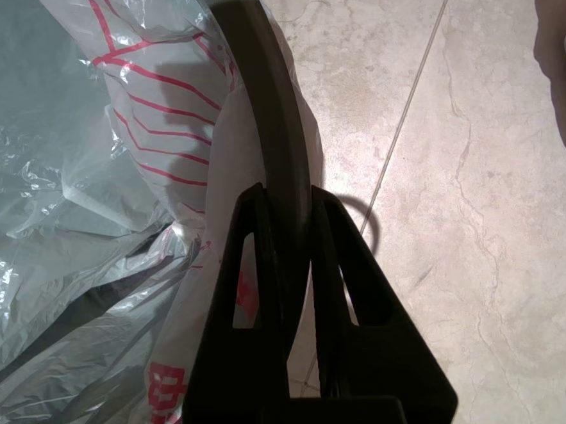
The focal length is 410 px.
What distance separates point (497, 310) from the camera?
416mm

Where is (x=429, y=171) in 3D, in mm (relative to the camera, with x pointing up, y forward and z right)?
(37, 388, 134)

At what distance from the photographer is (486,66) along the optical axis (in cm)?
37.1

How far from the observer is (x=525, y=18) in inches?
14.35

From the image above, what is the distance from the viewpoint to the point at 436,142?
1.256 ft

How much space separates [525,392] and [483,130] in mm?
274

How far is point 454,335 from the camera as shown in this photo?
1.379 ft

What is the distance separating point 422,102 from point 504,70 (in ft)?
0.248

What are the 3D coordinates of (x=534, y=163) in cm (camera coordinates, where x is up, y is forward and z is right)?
(4.4, 38.8, 22.9)

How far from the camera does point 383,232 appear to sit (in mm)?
398

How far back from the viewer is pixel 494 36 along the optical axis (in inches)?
14.44

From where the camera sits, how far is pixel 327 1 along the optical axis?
1.179ft

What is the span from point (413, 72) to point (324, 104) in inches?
3.28

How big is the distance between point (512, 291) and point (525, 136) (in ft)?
0.489

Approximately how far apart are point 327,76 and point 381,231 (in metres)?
0.152

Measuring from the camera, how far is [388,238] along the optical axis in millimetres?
399

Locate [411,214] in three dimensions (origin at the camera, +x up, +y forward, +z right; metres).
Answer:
(-0.003, 0.395, 0.120)

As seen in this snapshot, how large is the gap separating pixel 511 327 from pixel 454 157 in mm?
183
